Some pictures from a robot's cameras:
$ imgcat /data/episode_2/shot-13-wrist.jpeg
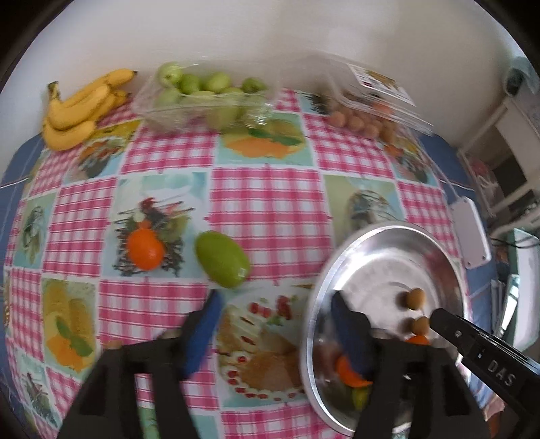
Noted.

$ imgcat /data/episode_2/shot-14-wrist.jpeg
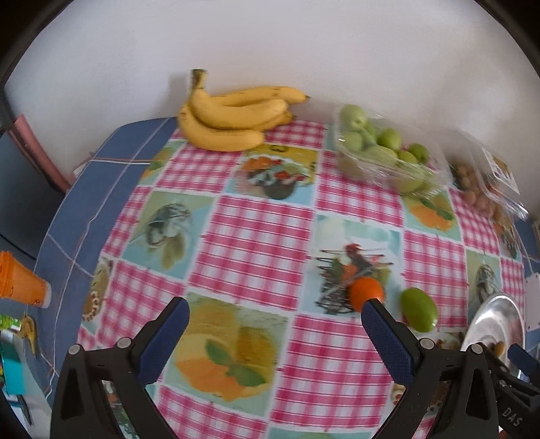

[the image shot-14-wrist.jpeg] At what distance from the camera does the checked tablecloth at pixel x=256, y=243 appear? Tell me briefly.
Looks like 240 millimetres.

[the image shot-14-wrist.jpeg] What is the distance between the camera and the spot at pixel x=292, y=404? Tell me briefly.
Close to 161 millimetres.

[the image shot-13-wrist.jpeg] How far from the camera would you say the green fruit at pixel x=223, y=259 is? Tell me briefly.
About 158 millimetres from the camera.

